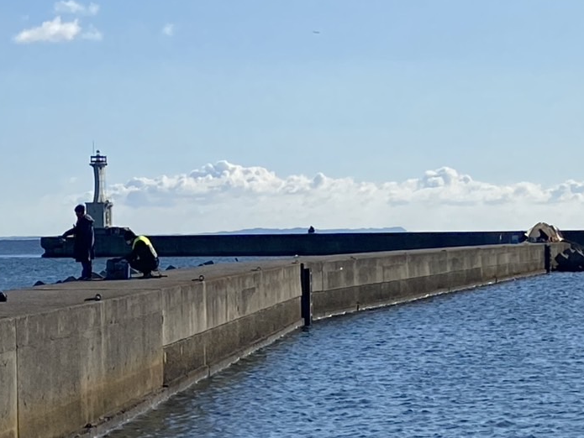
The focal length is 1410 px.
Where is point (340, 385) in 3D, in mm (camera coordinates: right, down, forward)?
(830, 2839, 23963)

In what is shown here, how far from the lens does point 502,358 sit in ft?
96.7

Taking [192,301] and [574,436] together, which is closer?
[574,436]

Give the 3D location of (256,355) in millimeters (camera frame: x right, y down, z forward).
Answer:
(-746, 2890, 29769)

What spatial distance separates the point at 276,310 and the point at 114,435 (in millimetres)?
16699

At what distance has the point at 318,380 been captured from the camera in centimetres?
2478

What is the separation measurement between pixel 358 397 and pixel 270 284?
11219 mm

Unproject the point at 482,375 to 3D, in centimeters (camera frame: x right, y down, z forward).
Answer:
(352, 289, 2608)

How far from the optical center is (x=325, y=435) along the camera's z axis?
18.3m

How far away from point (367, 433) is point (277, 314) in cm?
1607

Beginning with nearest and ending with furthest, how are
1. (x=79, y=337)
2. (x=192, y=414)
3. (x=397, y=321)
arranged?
1. (x=79, y=337)
2. (x=192, y=414)
3. (x=397, y=321)

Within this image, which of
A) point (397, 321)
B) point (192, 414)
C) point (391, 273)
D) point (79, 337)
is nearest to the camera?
point (79, 337)

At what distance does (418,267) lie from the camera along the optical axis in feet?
171

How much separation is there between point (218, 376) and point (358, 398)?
4.22 m

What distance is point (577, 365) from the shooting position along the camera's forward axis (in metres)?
28.3

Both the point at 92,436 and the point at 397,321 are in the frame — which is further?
the point at 397,321

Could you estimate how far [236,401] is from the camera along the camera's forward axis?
71.4 ft

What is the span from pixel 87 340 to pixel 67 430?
1.36 m

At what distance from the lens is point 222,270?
3360 centimetres

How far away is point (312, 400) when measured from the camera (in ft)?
72.0

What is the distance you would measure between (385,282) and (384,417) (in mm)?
27186

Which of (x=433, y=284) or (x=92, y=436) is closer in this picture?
(x=92, y=436)

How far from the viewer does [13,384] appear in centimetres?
1434
